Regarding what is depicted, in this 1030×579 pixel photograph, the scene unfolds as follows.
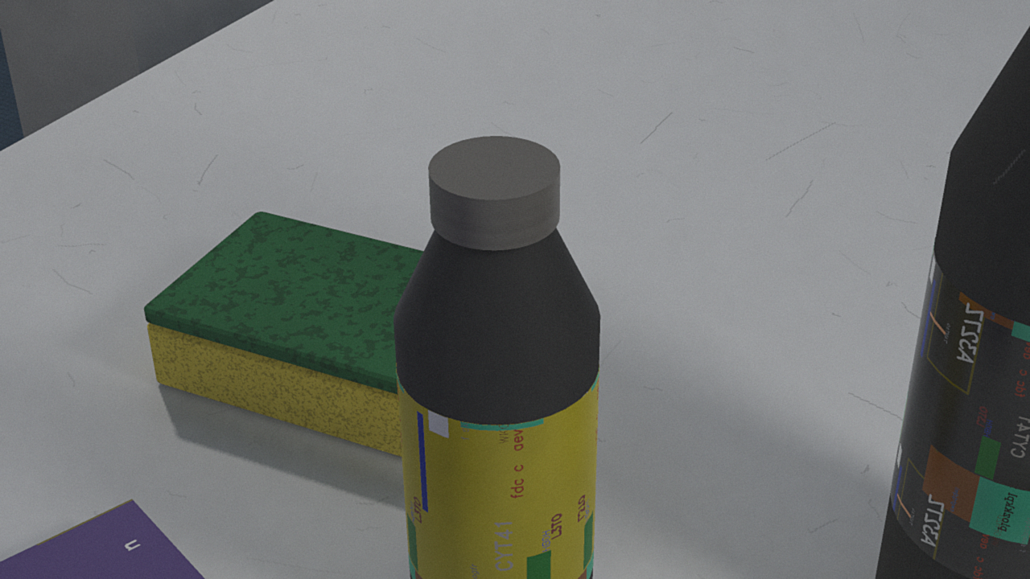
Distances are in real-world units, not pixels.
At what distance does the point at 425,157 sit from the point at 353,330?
175mm

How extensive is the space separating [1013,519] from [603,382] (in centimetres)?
17.2

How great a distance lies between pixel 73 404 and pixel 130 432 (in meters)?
0.026

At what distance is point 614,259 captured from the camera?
1.811ft

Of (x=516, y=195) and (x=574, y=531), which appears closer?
(x=516, y=195)

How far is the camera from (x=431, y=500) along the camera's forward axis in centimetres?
36.3

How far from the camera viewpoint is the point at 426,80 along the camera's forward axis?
26.87 inches

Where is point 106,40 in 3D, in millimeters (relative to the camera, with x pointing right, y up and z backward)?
(-329, 201, -1182)

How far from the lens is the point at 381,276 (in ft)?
1.594

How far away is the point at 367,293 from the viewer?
0.478 meters

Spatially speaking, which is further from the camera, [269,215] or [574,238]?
[574,238]

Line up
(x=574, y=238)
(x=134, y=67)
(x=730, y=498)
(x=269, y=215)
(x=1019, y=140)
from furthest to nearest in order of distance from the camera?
(x=134, y=67), (x=574, y=238), (x=269, y=215), (x=730, y=498), (x=1019, y=140)

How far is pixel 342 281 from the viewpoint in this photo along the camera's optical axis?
48.4 cm

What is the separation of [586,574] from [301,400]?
0.393 ft

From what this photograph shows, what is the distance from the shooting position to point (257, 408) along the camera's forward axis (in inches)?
18.57

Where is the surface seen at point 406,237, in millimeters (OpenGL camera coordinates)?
(-42, 20, -566)

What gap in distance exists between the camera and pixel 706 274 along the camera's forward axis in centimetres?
54.3
